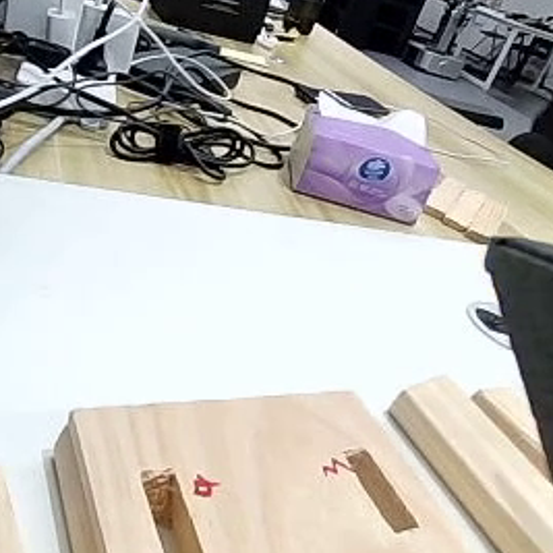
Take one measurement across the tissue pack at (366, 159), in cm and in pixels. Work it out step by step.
Real size ≈ 8.3 cm
Opposite edges: (353, 206), (377, 124)
Size in the image = sqrt((377 - 353)^2 + (206 - 124)^2) = 85 px
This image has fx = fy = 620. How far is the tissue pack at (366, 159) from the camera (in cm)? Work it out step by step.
Distance from the camera = focal length * real size / size in the image = 620 * 8.3 / 85 = 60.5 cm
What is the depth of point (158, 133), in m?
0.567
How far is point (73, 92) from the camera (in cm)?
57.3
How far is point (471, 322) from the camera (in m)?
0.472
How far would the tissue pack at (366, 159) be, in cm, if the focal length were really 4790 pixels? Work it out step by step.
Distance from the camera = focal length * real size / size in the image = 4790 * 8.3 / 85 = 467.7 cm
